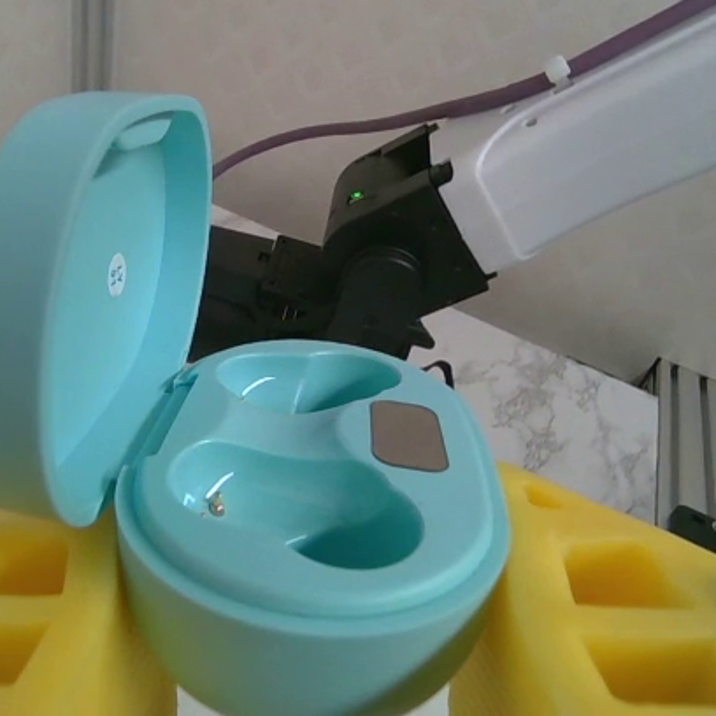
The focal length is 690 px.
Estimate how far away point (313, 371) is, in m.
0.097
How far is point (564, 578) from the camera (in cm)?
6.3
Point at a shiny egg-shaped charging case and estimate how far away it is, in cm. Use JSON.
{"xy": [311, 523], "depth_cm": 7.3}
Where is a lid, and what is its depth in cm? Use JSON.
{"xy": [74, 330], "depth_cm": 7.9}
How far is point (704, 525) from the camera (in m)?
0.526
